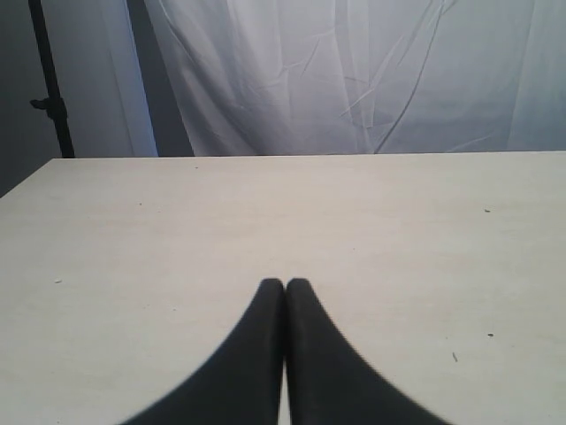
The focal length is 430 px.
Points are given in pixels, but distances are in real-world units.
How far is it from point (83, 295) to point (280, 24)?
0.529 meters

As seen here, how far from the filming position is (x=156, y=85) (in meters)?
0.862

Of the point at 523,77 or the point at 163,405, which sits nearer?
the point at 163,405

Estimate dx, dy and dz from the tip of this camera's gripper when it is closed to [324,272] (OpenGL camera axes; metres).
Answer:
(0.040, -0.046, -0.307)

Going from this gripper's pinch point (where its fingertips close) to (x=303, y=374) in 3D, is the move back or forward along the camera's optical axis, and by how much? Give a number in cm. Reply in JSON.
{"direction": "back", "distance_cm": 4.7}

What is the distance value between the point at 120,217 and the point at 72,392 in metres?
0.249

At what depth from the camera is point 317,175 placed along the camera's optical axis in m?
0.615

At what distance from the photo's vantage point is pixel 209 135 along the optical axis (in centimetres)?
86.3

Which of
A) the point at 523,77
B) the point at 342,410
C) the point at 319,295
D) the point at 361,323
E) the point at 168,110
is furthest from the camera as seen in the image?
the point at 168,110

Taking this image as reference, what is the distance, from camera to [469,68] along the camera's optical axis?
2.410 ft

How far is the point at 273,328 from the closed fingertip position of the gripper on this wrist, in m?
0.031

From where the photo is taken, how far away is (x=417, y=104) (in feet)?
2.531

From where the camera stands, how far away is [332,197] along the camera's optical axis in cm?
55.7

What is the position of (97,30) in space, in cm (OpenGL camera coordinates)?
(-34.7, 30.4, -82.7)

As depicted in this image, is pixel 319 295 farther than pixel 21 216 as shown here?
No

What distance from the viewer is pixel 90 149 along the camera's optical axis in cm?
94.2

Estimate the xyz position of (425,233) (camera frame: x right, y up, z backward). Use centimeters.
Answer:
(15.8, -4.5, -47.9)

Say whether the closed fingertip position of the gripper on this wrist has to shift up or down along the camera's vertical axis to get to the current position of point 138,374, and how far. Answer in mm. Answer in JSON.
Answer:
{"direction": "down", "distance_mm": 104}

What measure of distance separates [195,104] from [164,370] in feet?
1.949

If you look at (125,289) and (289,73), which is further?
(289,73)

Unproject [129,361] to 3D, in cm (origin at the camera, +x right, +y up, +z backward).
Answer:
(-11.8, -13.1, -34.0)

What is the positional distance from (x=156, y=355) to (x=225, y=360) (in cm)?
29.8

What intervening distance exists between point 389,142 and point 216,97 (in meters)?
0.334

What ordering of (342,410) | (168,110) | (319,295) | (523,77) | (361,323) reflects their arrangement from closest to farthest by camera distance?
(342,410), (361,323), (319,295), (523,77), (168,110)

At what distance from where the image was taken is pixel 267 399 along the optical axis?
0.065m

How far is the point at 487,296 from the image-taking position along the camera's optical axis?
1.276ft

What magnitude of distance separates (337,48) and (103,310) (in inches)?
21.87
